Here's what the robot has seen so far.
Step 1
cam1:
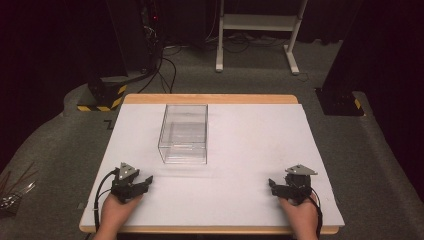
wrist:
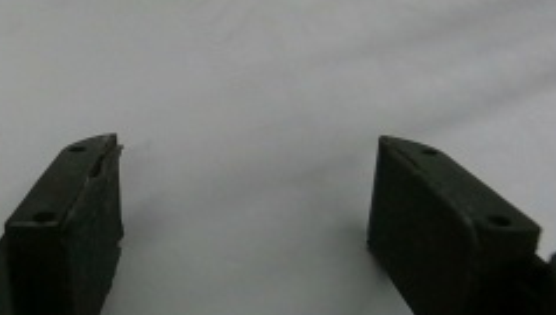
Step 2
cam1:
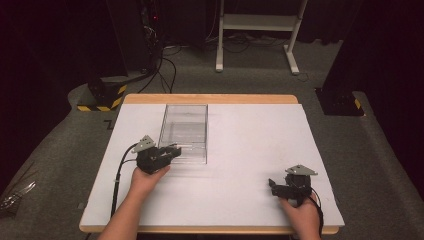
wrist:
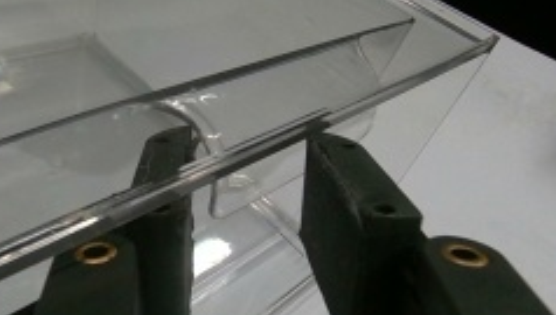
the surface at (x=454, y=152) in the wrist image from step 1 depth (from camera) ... 5.2 inches
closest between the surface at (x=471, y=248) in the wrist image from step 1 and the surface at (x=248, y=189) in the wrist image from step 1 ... the surface at (x=471, y=248) in the wrist image from step 1
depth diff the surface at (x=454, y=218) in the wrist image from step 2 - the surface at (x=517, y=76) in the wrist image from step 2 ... -7.6 inches
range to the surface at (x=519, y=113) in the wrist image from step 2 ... 16.4 inches
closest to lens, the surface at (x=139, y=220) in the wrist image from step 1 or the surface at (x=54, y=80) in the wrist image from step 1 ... the surface at (x=139, y=220) in the wrist image from step 1
